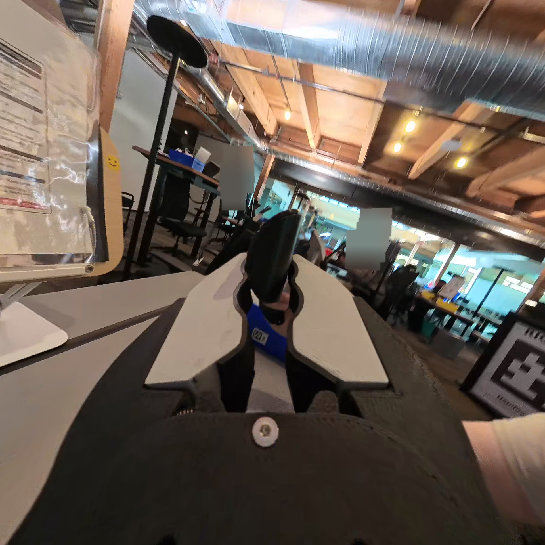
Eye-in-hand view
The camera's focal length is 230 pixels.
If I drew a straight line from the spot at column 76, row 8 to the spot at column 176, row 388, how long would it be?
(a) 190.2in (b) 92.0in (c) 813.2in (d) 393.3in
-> a
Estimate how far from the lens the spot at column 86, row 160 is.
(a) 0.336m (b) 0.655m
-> a
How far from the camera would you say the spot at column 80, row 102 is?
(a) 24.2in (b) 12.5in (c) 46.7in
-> b
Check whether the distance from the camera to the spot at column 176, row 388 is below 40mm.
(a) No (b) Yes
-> a
